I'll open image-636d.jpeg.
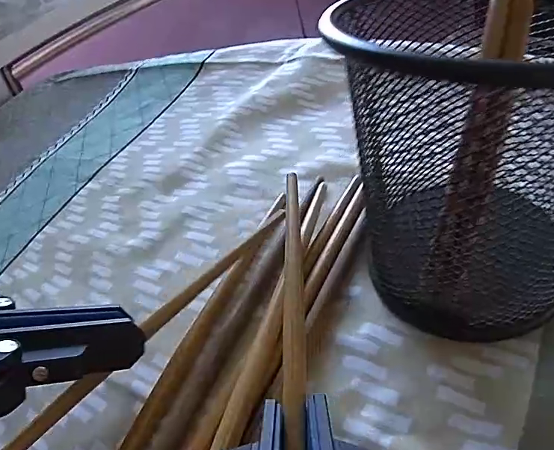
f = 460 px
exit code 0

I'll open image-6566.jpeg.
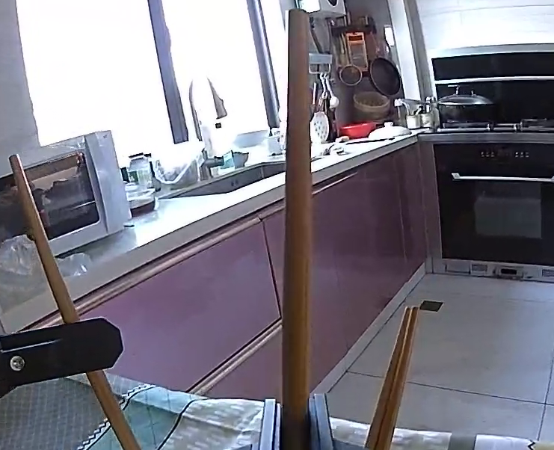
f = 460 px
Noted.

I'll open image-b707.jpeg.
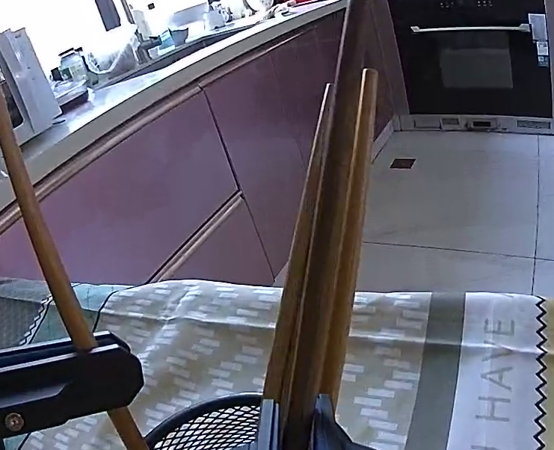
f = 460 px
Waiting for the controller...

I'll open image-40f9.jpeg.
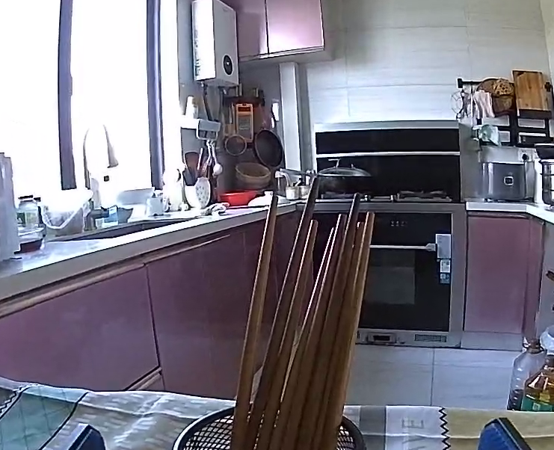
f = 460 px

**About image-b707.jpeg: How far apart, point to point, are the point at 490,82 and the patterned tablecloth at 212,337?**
215.1 centimetres.

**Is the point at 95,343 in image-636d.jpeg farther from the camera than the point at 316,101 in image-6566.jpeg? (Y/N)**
N.

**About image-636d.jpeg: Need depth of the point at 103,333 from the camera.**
13.9 centimetres.

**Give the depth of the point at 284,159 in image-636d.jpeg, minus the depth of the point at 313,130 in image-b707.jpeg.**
-137.1 centimetres.

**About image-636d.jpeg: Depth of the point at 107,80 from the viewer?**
43.0 centimetres.

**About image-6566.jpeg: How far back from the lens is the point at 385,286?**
202.5 centimetres.

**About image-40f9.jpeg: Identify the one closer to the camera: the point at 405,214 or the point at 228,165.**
The point at 405,214.

